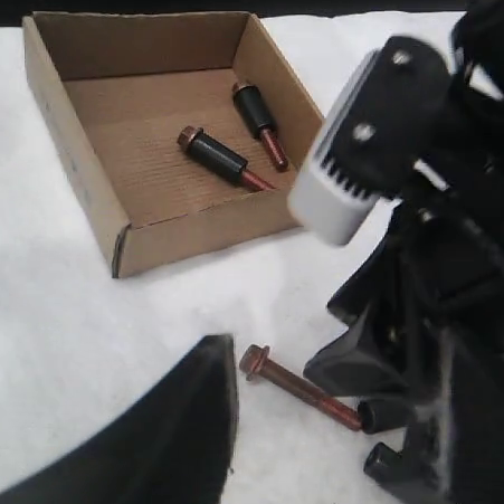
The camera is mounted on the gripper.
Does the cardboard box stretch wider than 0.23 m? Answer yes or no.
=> No.
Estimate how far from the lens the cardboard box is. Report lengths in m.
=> 0.290
